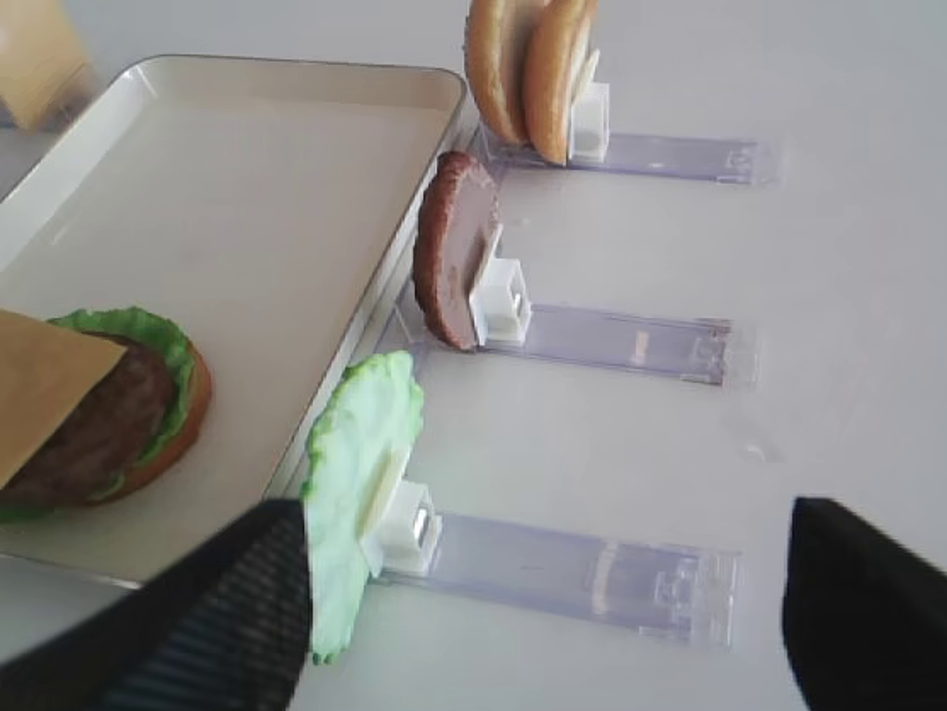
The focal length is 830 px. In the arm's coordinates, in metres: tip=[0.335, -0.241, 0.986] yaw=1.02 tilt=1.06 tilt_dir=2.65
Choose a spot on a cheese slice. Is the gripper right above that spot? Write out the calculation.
Cheese slice: pixel (51, 366)
Spot straight below the gripper: below the picture
Offset right in the picture ≈ -0.237 m
Offset up in the picture ≈ 0.181 m
Picture right, in the arm's axes = (cos(yaw), sin(yaw)) = (cos(1.02), sin(1.02)) = (0.523, 0.852)
Picture up, in the arm's axes = (-sin(yaw), cos(yaw)) = (-0.852, 0.523)
Move = offset right × picture right + offset up × picture up = -0.237 × (0.523, 0.852) + 0.181 × (-0.852, 0.523) = (-0.278, -0.107) m
Target = tip + move = (0.335, -0.241) + (-0.278, -0.107) = (0.057, -0.348) m
Length of the move = √((-0.278)² + (-0.107)²) = 0.298 m
Lined up (within 0.02 m)? 0.298 ≥ 0.02, so no
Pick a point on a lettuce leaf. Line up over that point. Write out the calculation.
Lettuce leaf: pixel (371, 417)
Spot straight below the gripper: below the picture
Offset right in the picture ≈ -0.077 m
Offset up in the picture ≈ 0.122 m
Picture right, in the arm's axes = (cos(yaw), sin(yaw)) = (cos(1.02), sin(1.02)) = (0.523, 0.852)
Picture up, in the arm's axes = (-sin(yaw), cos(yaw)) = (-0.852, 0.523)
Move = offset right × picture right + offset up × picture up = -0.077 × (0.523, 0.852) + 0.122 × (-0.852, 0.523) = (-0.144, -0.002) m
Target = tip + move = (0.335, -0.241) + (-0.144, -0.002) = (0.191, -0.243) m
Length of the move = √((-0.144)² + (-0.002)²) = 0.144 m
Already lined up (within 0.02 m)? 0.144 ≥ 0.02, so no
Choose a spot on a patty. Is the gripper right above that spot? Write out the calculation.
Patty: pixel (114, 420)
Spot straight below the gripper: below the picture
Offset right in the picture ≈ -0.203 m
Offset up in the picture ≈ 0.156 m
Picture right, in the arm's axes = (cos(yaw), sin(yaw)) = (cos(1.02), sin(1.02)) = (0.523, 0.852)
Picture up, in the arm's axes = (-sin(yaw), cos(yaw)) = (-0.852, 0.523)
Move = offset right × picture right + offset up × picture up = -0.203 × (0.523, 0.852) + 0.156 × (-0.852, 0.523) = (-0.239, -0.091) m
Target = tip + move = (0.335, -0.241) + (-0.239, -0.091) = (0.096, -0.332) m
Length of the move = √((-0.239)² + (-0.091)²) = 0.256 m
Lined up (within 0.02 m)? 0.256 ≥ 0.02, so no
